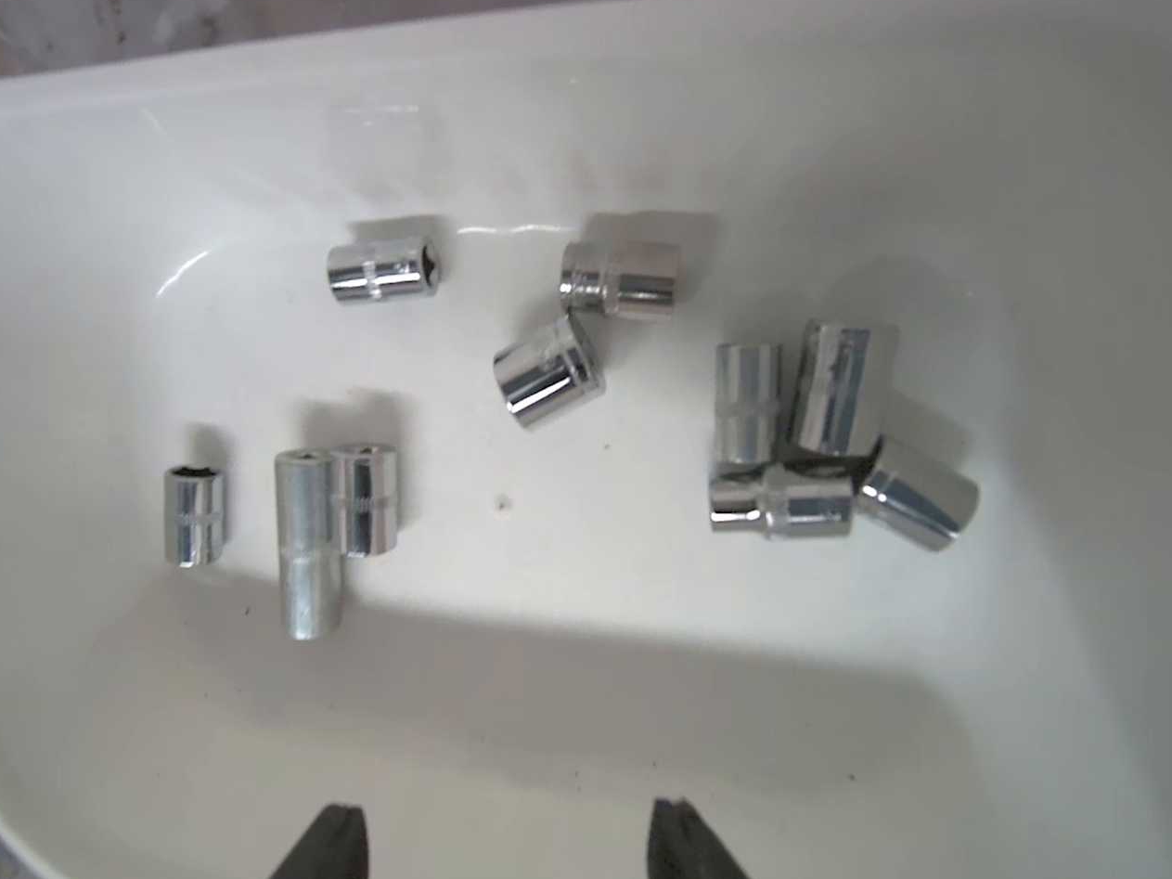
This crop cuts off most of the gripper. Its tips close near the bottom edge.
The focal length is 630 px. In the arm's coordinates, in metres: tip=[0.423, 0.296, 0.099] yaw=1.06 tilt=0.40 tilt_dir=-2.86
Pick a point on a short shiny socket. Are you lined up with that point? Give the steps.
Short shiny socket: at (384, 268)
Going straight down, the gripper lands at: (597, 629)
Gap right in the image ≈ -0.053 m
Gap up in the image ≈ 0.086 m
Image right, in the arm's axes = (cos(yaw), sin(yaw)) = (cos(1.06), sin(1.06)) = (0.489, 0.872)
Image up, in the arm's axes = (-sin(yaw), cos(yaw)) = (-0.872, 0.489)
Move = gap right × image right + gap up × image up = -0.053 × (0.489, 0.872) + 0.086 × (-0.872, 0.489) = (-0.101, -0.004) m
New position = tip + move = (0.423, 0.296) + (-0.101, -0.004) = (0.322, 0.292) m
Distance to move = √((-0.101)² + (-0.004)²) = 0.101 m
Lined up (within 0.02 m)? 0.101 ≥ 0.02, so no
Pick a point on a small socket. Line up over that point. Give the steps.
Small socket: at (366, 493)
Going straight down, the gripper lands at: (597, 629)
Gap right in the image ≈ -0.060 m
Gap up in the image ≈ 0.033 m
Image right, in the arm's axes = (cos(yaw), sin(yaw)) = (cos(1.06), sin(1.06)) = (0.489, 0.872)
Image up, in the arm's axes = (-sin(yaw), cos(yaw)) = (-0.872, 0.489)
Move = gap right × image right + gap up × image up = -0.060 × (0.489, 0.872) + 0.033 × (-0.872, 0.489) = (-0.058, -0.036) m
New position = tip + move = (0.423, 0.296) + (-0.058, -0.036) = (0.365, 0.260) m
Distance to move = √((-0.058)² + (-0.036)²) = 0.068 m
Lined up to begin with (within 0.02 m)? 0.068 ≥ 0.02, so no
